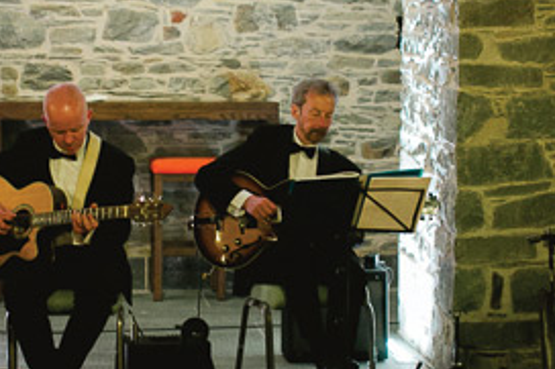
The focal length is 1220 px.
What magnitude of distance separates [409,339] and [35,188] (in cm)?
246

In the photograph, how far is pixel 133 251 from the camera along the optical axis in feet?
27.0

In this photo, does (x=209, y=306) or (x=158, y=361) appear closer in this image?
(x=158, y=361)

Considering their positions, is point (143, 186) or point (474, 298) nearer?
point (474, 298)

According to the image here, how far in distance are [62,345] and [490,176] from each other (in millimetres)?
2086

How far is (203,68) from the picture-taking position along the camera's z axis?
26.9 ft

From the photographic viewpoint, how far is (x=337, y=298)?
17.1ft

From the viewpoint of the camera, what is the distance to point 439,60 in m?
5.93

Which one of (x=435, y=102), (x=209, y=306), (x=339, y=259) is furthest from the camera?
(x=209, y=306)

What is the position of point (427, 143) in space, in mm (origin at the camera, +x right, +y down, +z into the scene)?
(752, -206, 6140)

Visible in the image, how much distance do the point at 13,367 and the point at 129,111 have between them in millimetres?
3122

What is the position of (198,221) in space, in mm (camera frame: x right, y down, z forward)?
(-325, 151, 5038)

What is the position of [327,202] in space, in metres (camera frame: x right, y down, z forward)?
(0.19, 0.07, 4.67)

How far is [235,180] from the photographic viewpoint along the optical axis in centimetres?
500

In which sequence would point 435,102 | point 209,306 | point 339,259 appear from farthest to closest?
point 209,306
point 435,102
point 339,259

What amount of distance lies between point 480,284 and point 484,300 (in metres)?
0.08

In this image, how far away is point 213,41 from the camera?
8.19 meters

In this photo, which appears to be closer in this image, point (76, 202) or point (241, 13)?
point (76, 202)

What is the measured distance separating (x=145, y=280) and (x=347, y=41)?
2.13 m

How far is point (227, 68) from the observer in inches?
324

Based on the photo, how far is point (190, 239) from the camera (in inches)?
324

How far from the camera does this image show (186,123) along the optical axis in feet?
26.9

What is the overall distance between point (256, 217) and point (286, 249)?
395 millimetres
